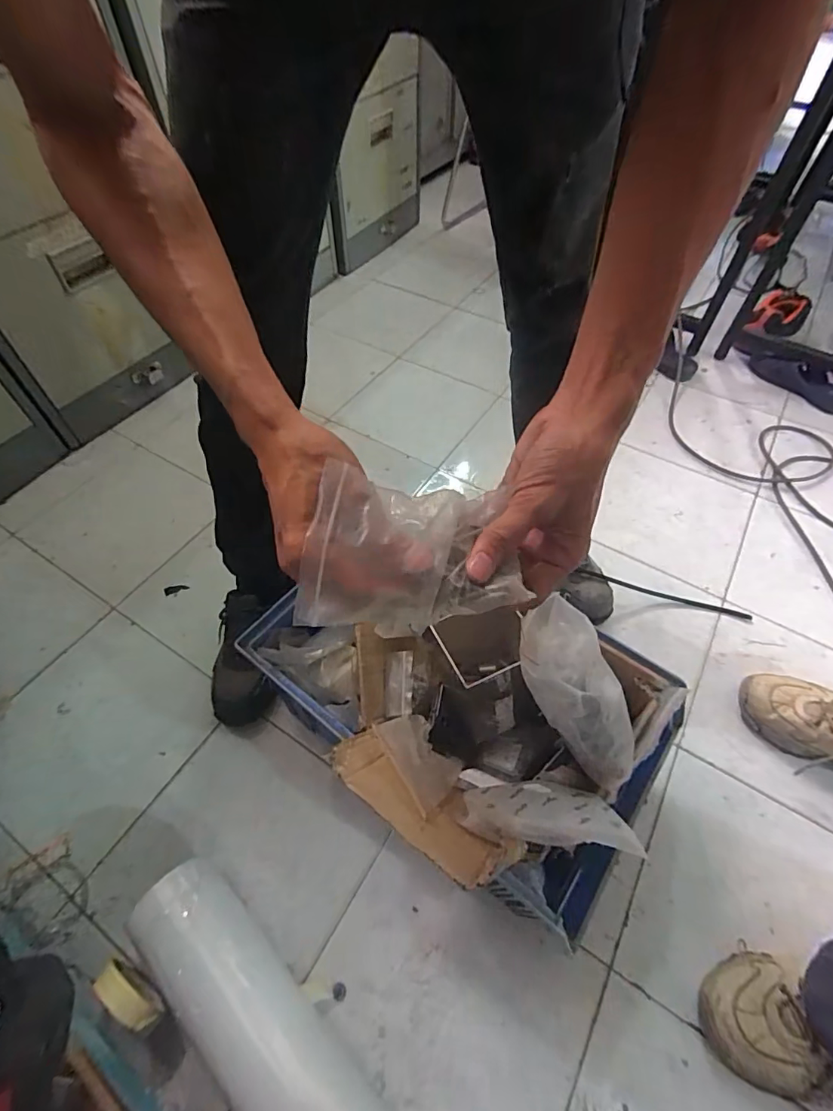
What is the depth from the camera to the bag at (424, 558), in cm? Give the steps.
Edges: (296, 593), (533, 594)
Physical span parallel to the image plane ~ 14.5 cm
Apparent span = sqrt((533 - 296)**2 + (594 - 593)**2) = 237 px
Focal length ~ 490 px
Distance = focal length * physical span / apparent span = 490 * 14.5 / 237 = 30.0 cm
